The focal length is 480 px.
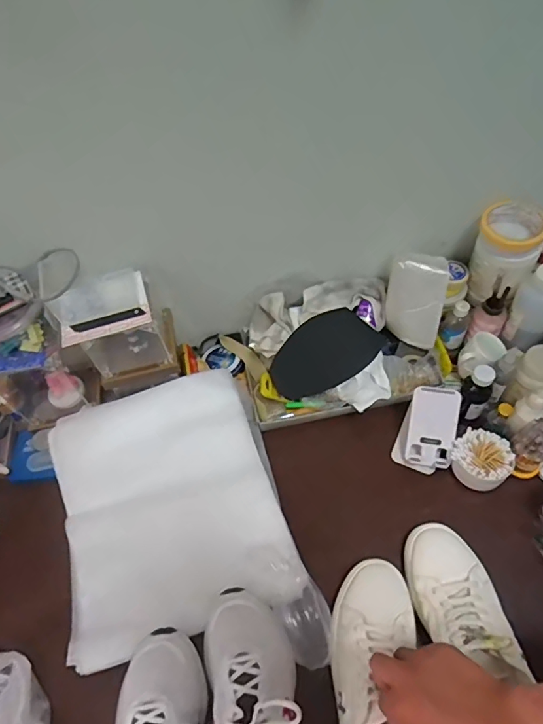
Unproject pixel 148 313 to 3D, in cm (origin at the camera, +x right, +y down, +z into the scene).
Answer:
(-17.0, -6.7, 66.2)

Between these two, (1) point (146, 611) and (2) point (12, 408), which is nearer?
(1) point (146, 611)

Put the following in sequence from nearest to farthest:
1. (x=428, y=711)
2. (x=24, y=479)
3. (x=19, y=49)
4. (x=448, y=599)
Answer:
(x=428, y=711) < (x=448, y=599) < (x=19, y=49) < (x=24, y=479)

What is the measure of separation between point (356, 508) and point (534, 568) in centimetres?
25.6

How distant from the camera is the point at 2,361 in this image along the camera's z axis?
2.242 ft

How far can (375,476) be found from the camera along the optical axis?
0.772m

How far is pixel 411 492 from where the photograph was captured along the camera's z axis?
75.1cm

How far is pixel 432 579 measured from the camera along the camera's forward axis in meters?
0.622

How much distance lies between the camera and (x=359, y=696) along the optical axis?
0.532 m

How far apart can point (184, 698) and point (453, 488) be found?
46.8 centimetres

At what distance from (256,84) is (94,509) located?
2.215ft

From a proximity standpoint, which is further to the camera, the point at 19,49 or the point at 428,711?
the point at 19,49

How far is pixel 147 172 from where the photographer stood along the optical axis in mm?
762

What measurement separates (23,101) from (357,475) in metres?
0.753

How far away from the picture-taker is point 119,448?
0.762 m

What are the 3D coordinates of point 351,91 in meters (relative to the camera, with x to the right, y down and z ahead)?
(0.136, -0.459, 0.814)

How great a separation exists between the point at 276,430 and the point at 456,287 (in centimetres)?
40.1

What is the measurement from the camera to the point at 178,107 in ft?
2.303

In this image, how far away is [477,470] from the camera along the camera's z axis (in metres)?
0.707

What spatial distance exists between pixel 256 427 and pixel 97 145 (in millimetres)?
506

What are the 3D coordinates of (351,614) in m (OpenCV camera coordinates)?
(0.102, 0.320, 0.607)

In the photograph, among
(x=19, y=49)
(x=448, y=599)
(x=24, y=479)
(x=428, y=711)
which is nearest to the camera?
(x=428, y=711)
